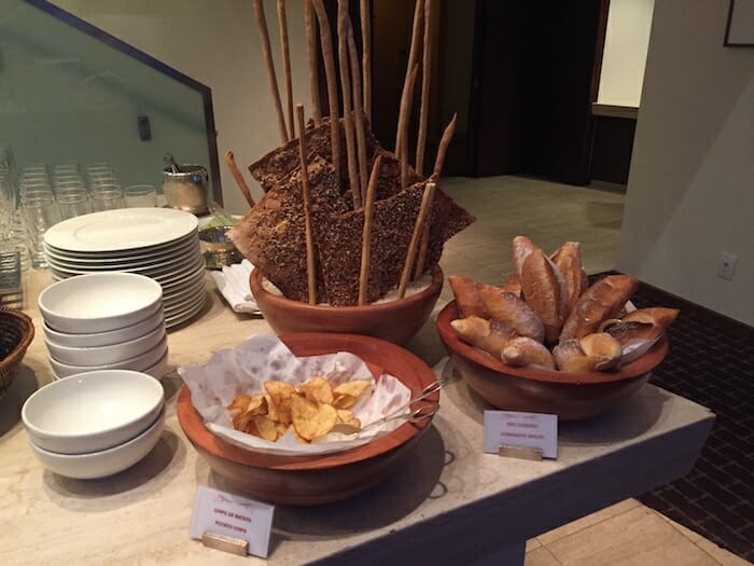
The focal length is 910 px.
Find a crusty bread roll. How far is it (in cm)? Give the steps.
Position in the image: (543, 291)
Endpoints: (532, 251), (555, 340)
Size in the image = √((555 - 532)² + (340 - 251)²) = 92 px
Actual size ≈ 11.4 cm
Depth = focal length × actual size / size in the image = 910 × 11.4 / 92 = 112.8 cm
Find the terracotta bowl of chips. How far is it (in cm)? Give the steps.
Position in the image: (317, 467)
Endpoints: (222, 475), (435, 378)
Size in the image = √((435 - 222)² + (475 - 378)²) = 234 px
Actual size ≈ 24.9 cm
Depth = focal length × actual size / size in the image = 910 × 24.9 / 234 = 96.8 cm
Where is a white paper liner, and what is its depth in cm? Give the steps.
Position in the image: (292, 371)
Endpoints: (180, 375), (406, 408)
Size in the image = √((406 - 180)² + (408 - 375)²) = 228 px
Actual size ≈ 27.5 cm
Depth = focal length × actual size / size in the image = 910 × 27.5 / 228 = 109.8 cm
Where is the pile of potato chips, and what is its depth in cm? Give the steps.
Position in the image: (299, 409)
Endpoints: (233, 416), (371, 389)
Size in the image = √((371 - 233)² + (416 - 389)²) = 141 px
Actual size ≈ 16.1 cm
Depth = focal length × actual size / size in the image = 910 × 16.1 / 141 = 103.9 cm
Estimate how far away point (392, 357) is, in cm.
113.3
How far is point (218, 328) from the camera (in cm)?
143.7
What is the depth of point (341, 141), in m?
1.237
